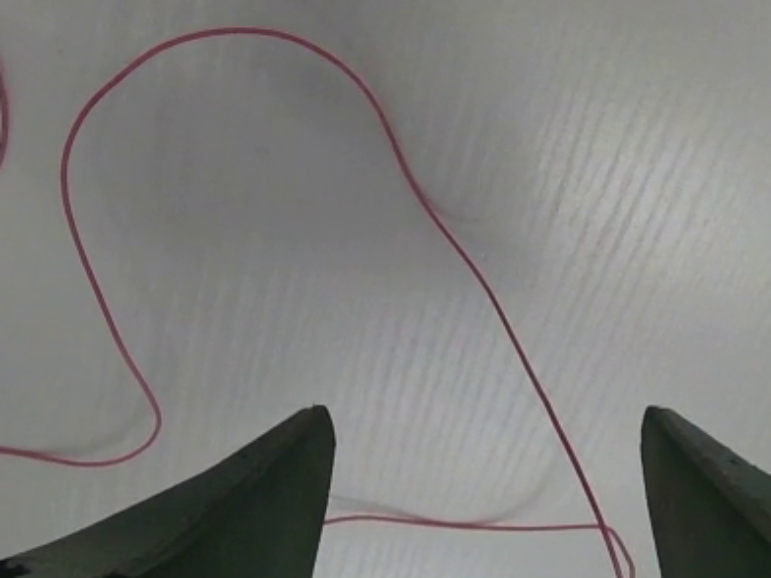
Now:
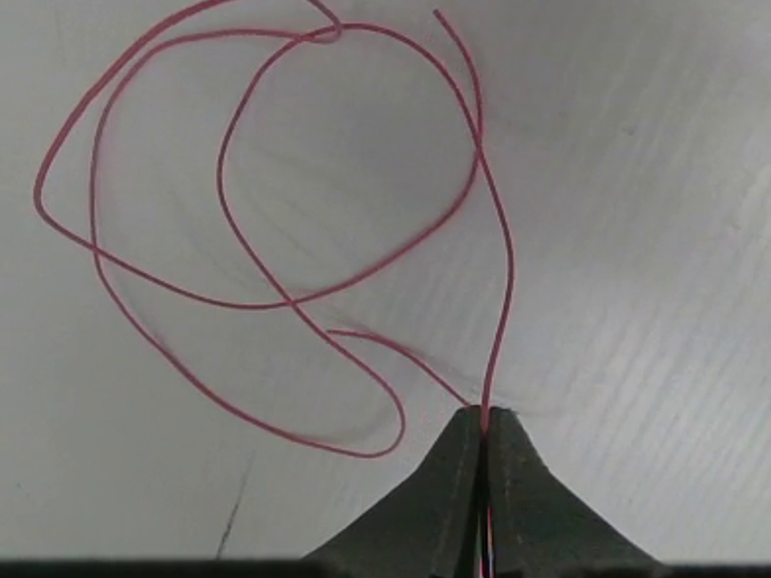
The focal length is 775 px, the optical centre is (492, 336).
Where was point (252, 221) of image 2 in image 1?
out of view
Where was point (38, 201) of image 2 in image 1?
out of view
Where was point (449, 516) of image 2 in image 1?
on the gripper
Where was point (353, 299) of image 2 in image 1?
out of view
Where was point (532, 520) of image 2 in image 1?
on the gripper
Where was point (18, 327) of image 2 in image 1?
out of view
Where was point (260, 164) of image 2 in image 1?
out of view
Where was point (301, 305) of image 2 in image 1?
out of view
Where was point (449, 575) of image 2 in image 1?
on the gripper
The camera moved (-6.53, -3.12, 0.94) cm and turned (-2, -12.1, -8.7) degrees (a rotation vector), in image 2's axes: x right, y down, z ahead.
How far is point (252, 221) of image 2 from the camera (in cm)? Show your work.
Match in image 1: out of view, so can't triangulate
Estimated depth ~ 20.1 cm
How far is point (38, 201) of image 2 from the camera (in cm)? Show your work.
Match in image 1: out of view, so can't triangulate
Estimated depth ~ 20.9 cm
